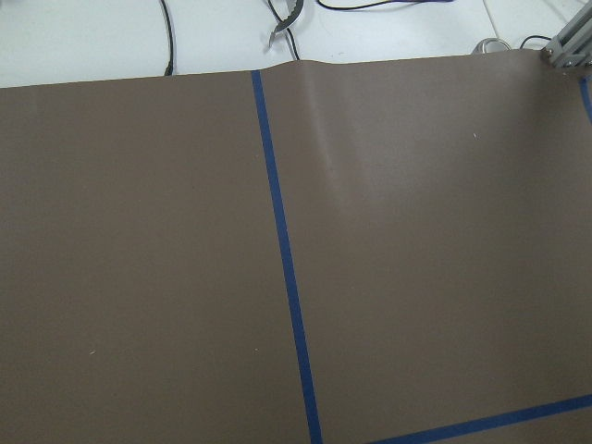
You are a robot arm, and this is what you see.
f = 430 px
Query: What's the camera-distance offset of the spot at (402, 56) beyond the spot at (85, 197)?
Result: Around 23.3 cm.
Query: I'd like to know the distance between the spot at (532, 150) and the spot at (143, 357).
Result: Around 46.9 cm.
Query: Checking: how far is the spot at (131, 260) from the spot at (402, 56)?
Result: Around 49.5 cm.
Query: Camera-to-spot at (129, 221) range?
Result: Around 41.7 cm.
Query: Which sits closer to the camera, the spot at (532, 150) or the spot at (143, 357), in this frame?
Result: The spot at (143, 357).
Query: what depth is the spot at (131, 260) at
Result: Around 40.6 cm.
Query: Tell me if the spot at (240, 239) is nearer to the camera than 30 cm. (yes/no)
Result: No.
